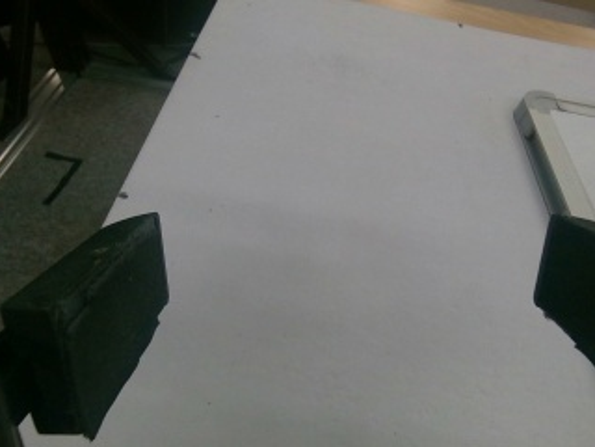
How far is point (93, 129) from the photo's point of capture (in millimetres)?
1103

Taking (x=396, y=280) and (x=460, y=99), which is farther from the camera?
(x=460, y=99)

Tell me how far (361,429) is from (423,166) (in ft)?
0.46

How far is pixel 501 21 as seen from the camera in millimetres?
375

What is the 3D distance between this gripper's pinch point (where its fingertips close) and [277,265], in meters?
0.06

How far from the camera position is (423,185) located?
21.1 cm

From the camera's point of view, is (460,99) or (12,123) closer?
(460,99)

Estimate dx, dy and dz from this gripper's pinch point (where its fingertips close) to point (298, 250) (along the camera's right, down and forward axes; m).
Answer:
(-0.013, 0.005, 0.063)

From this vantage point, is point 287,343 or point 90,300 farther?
point 287,343

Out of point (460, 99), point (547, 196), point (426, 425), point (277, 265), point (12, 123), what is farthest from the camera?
point (12, 123)

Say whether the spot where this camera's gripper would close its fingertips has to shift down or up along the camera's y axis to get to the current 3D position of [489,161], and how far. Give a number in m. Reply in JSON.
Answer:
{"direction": "up", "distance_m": 0.043}

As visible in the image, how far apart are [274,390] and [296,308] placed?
0.03 m

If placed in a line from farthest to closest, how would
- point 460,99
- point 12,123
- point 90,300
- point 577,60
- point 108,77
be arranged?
point 108,77 > point 12,123 > point 577,60 > point 460,99 > point 90,300

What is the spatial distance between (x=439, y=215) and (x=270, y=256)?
89 mm

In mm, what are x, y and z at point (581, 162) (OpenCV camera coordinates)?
(167, -35, 230)

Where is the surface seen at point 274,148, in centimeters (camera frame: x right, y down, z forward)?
(-1.2, -4.0, 21.2)

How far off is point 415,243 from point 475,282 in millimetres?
31

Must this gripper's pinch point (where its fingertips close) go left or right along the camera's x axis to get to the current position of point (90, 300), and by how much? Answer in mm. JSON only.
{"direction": "left", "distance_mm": 46}

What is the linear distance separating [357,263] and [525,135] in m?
0.15

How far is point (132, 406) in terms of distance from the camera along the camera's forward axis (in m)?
0.13

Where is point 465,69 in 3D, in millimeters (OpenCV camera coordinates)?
(125, -114, 293)

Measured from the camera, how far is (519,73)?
30.1cm

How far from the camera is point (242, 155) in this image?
205 mm

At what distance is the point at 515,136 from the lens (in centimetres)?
25.0

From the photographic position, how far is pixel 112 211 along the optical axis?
6.85 inches

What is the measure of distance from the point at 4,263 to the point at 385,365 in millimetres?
932

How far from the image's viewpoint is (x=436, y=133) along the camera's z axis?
9.49 inches
